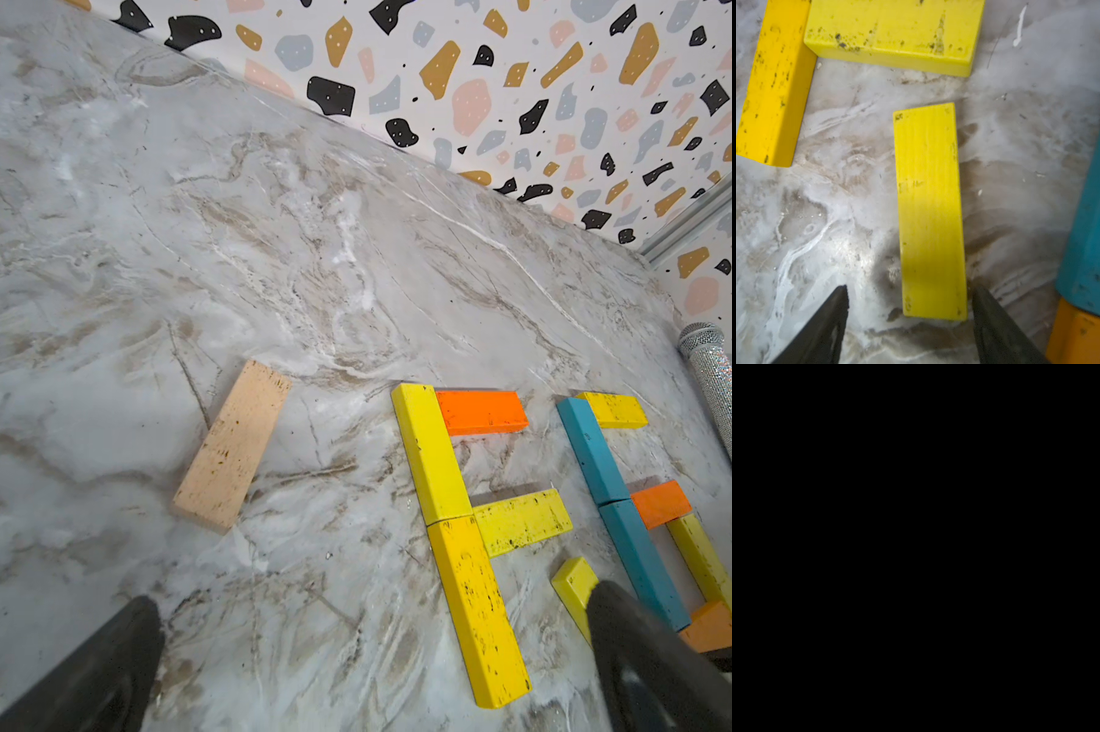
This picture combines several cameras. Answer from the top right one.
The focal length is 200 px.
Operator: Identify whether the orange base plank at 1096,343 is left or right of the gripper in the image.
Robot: Right.
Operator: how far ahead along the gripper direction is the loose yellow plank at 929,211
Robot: Approximately 14 millimeters.
